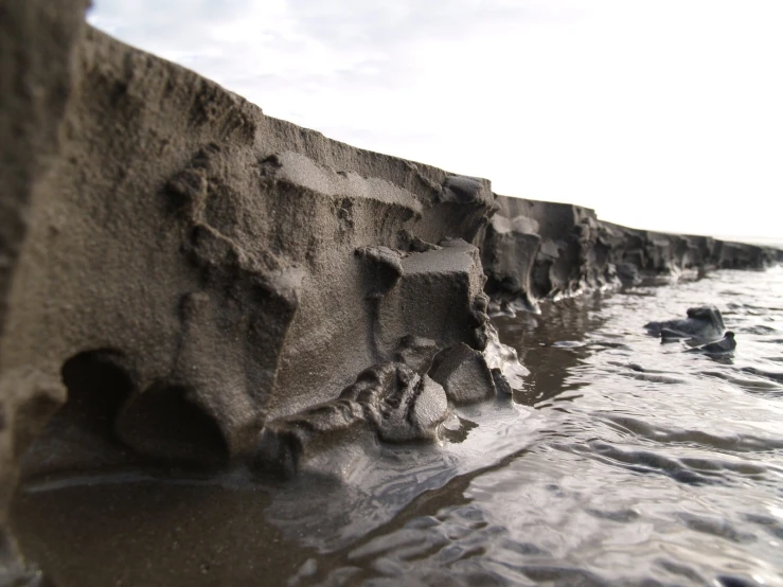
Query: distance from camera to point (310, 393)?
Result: ~74.2 cm
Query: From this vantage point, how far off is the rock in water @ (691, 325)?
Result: ~124.3 cm
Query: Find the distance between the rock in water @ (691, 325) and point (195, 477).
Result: ~87.3 cm
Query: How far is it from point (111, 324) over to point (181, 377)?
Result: ~6.8 cm
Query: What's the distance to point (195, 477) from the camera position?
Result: ~65.4 cm
